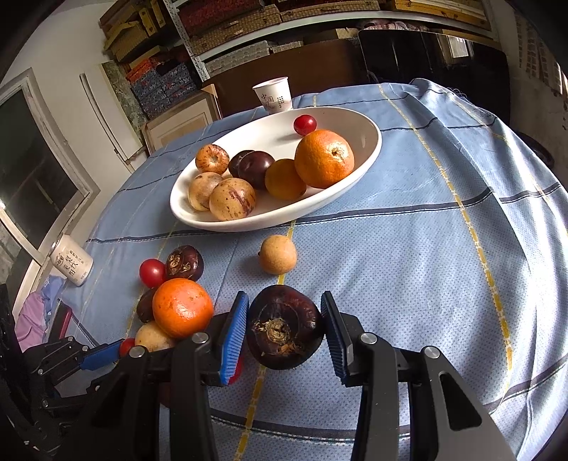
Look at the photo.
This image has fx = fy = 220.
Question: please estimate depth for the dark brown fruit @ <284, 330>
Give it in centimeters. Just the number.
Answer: 10

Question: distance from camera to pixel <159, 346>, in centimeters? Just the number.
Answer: 12

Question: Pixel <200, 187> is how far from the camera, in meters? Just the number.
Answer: 0.21

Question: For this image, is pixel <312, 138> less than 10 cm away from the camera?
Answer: No

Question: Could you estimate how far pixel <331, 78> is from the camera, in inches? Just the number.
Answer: 36

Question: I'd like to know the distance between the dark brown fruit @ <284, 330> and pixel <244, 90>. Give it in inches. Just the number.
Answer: 52

